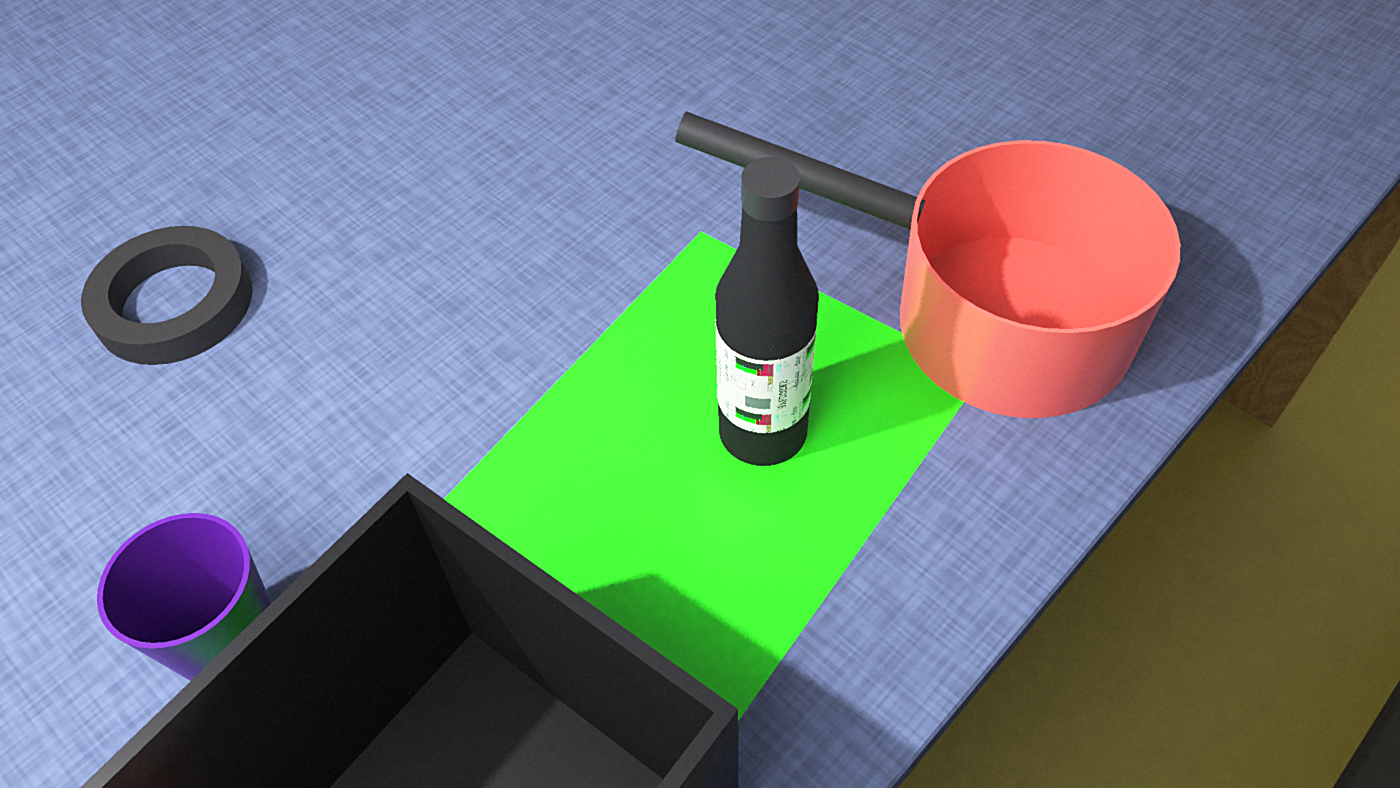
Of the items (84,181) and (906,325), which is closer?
(906,325)

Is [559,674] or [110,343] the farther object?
[110,343]

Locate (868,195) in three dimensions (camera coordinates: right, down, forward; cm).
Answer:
(11.2, -13.2, 76.7)

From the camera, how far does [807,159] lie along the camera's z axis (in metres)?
0.773

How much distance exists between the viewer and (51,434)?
31.22 inches

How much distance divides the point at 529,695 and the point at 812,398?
0.900ft

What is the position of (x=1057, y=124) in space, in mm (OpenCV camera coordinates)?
(293, -221, 946)

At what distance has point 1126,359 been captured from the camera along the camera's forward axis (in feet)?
2.483

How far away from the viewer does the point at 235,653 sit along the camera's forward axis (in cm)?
51.3

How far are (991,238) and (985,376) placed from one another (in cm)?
15.9

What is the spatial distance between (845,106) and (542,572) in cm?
57.4

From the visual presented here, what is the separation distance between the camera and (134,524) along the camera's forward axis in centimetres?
75.0

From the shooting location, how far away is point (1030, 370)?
0.734 metres

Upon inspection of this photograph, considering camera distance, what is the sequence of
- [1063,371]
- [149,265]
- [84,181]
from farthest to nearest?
[84,181]
[149,265]
[1063,371]

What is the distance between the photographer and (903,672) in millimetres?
677

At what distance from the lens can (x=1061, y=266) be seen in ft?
2.790

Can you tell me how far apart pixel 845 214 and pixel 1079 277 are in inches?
7.09

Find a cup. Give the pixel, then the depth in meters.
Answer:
(181,591), 0.675 meters
